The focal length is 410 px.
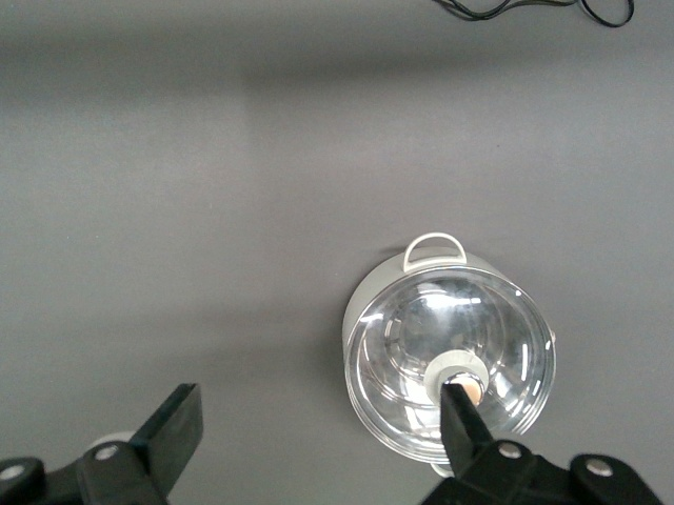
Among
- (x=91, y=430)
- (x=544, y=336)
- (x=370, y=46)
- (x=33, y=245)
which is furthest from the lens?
(x=91, y=430)

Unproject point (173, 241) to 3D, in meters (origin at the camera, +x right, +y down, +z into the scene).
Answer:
(-0.237, -0.018, 0.577)

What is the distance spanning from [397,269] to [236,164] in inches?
10.40

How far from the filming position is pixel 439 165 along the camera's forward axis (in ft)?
1.82

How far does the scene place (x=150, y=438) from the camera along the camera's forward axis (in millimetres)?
116

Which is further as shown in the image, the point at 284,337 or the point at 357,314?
the point at 284,337

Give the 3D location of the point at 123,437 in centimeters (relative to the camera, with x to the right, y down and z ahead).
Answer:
(-33.7, 28.5, 62.8)

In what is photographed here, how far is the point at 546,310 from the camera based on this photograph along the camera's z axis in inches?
23.12

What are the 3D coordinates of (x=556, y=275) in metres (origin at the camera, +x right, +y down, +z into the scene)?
(0.309, 0.030, 0.579)

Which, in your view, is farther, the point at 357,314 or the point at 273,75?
the point at 273,75

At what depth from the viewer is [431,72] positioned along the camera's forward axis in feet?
1.76

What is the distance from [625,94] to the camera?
21.17 inches

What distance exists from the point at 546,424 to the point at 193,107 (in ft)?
2.27

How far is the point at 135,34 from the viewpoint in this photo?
53.3 cm

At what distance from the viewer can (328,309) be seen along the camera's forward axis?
591 mm

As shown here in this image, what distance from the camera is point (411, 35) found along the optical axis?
530 millimetres

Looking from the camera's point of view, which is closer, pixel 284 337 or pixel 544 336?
pixel 544 336

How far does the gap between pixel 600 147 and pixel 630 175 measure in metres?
0.06

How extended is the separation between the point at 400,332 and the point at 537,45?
422mm

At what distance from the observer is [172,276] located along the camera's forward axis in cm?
58.5

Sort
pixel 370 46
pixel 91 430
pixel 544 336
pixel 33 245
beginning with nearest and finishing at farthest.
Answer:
pixel 544 336
pixel 370 46
pixel 33 245
pixel 91 430

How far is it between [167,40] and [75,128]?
176mm

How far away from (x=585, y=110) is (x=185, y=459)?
0.61 m
